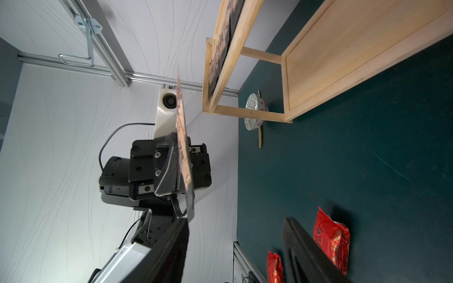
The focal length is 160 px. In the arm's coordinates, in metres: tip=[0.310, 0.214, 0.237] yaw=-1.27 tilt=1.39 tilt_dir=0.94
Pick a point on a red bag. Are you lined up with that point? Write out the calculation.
Red bag: pixel (331, 233)
Spot straight below the gripper: (451, 226)
Offset right in the picture ≈ -0.122 m
Offset up in the picture ≈ -0.013 m
Picture right, in the arm's axes = (cos(yaw), sin(yaw)) = (cos(-1.27), sin(-1.27)) = (0.296, -0.955)
Picture up, in the arm's axes = (-sin(yaw), cos(yaw)) = (0.955, 0.296)
Move = offset right × picture right + offset up × picture up = -0.122 × (0.296, -0.955) + (-0.013) × (0.955, 0.296) = (-0.049, 0.113) m
Target = tip + move = (0.310, 0.214) + (-0.049, 0.113) = (0.261, 0.327) m
Length of the move = √((-0.049)² + 0.113²) = 0.123 m
Lined up (within 0.02 m)? 0.123 ≥ 0.02, so no
